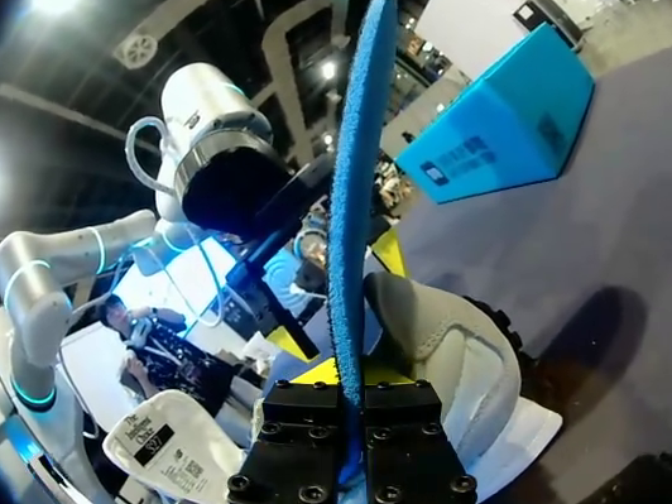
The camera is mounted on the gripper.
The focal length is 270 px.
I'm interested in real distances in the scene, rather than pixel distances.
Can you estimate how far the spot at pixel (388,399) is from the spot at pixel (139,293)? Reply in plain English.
The direct distance between the spot at pixel (139,293) and the spot at pixel (388,399) works out to 203 cm.
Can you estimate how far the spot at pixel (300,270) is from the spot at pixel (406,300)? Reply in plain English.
The direct distance between the spot at pixel (406,300) and the spot at pixel (300,270) works out to 261 cm.
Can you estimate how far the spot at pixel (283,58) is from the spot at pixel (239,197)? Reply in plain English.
The direct distance between the spot at pixel (239,197) and the spot at pixel (283,58) works out to 672 cm.
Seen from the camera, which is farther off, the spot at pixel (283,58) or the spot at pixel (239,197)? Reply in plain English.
Of the spot at pixel (283,58) and the spot at pixel (239,197), the one sitting further away is the spot at pixel (283,58).
